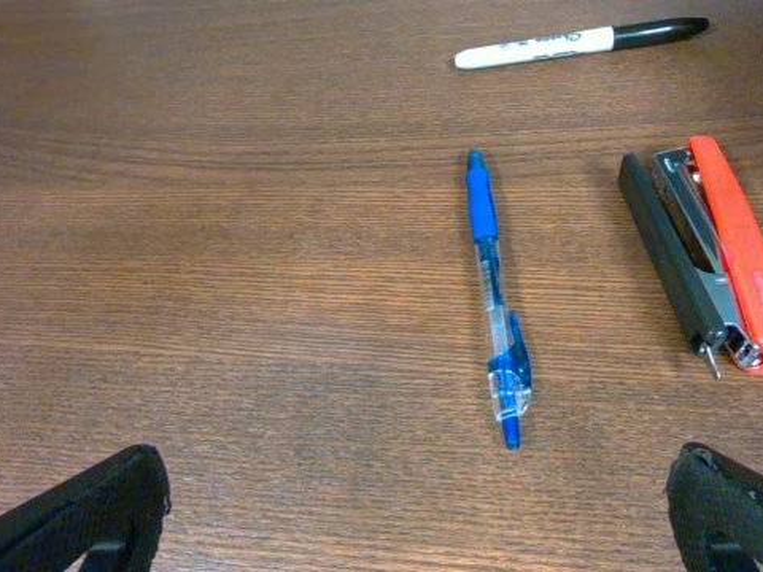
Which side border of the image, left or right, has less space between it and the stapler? right
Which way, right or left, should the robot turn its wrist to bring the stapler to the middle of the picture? right
